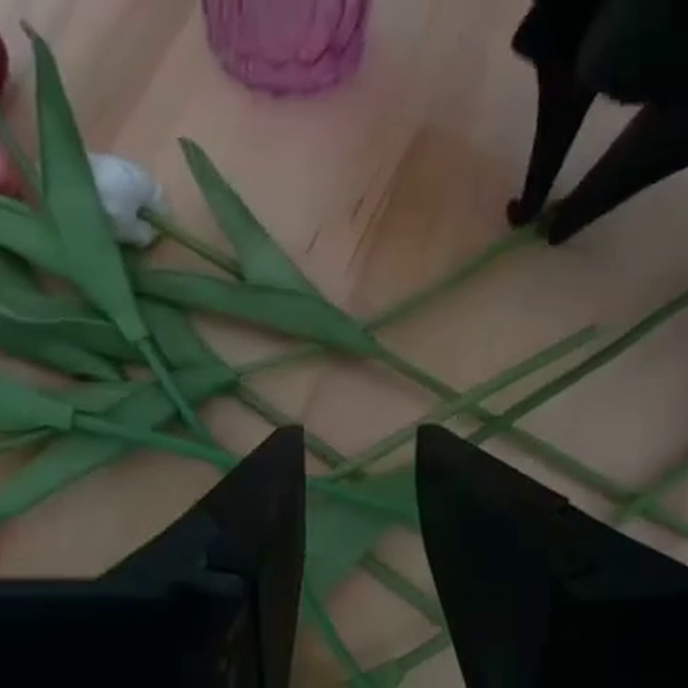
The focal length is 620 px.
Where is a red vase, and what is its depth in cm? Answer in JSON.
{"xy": [285, 41], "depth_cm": 25.2}
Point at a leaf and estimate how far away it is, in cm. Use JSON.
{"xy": [289, 312], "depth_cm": 21.8}
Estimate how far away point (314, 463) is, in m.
0.218
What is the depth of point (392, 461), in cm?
21.8
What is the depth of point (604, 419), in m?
0.223
